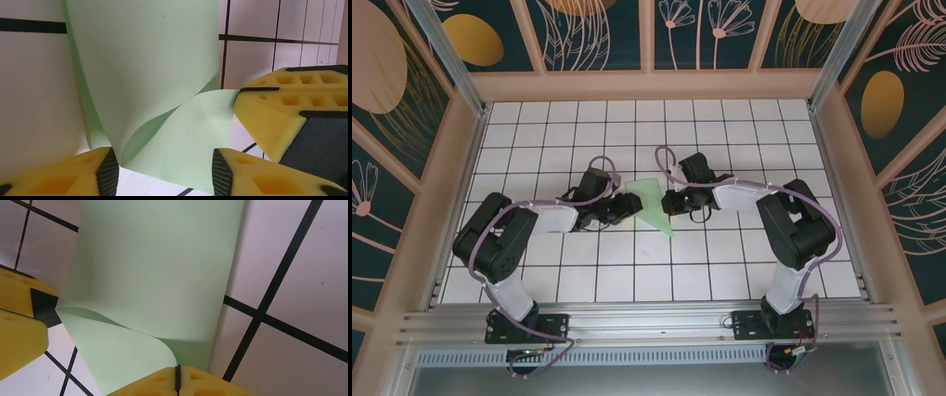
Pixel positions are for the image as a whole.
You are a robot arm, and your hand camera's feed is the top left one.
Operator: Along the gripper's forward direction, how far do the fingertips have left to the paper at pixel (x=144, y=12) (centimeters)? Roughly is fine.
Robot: Approx. 4 centimeters.
